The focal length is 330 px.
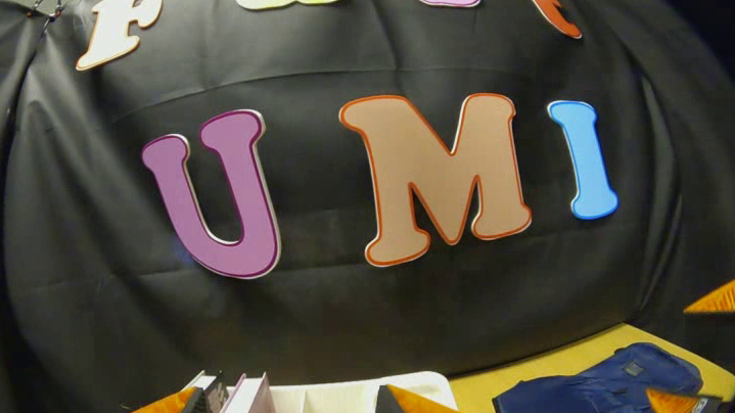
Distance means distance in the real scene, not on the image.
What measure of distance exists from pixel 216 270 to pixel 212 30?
567 millimetres

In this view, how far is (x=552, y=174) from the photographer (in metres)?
0.61

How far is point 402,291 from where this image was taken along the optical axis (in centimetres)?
54.9

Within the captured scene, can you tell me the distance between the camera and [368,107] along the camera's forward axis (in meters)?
0.53

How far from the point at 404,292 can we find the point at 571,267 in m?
0.40

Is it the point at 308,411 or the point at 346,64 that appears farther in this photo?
the point at 346,64

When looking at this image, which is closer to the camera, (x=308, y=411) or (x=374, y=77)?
(x=308, y=411)

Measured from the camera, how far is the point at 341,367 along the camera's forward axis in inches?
21.64

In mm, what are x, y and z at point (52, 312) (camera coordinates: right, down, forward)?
(-601, 216, 380)

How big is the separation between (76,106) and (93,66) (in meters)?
0.13

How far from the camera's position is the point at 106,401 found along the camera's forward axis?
0.39 meters

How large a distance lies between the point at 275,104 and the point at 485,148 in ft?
1.24

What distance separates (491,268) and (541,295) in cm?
15.9

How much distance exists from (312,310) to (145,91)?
1.930ft

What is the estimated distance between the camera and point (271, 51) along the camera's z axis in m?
0.54

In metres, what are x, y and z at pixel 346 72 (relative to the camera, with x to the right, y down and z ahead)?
(-0.025, -0.277, 0.549)

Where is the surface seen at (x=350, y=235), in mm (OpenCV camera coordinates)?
(-28, 54, 532)

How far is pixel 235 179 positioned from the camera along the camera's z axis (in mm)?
479

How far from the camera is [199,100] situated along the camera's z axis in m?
0.52

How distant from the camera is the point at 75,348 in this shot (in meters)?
0.39

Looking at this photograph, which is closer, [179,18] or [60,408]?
[60,408]
